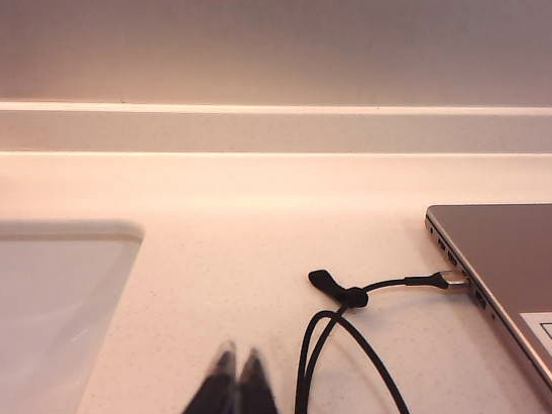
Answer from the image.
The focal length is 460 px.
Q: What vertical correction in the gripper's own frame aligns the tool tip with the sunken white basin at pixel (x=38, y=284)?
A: down by 5.1 in
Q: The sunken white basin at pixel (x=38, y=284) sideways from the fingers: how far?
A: left by 6.2 in
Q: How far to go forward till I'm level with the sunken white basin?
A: about 6.7 in
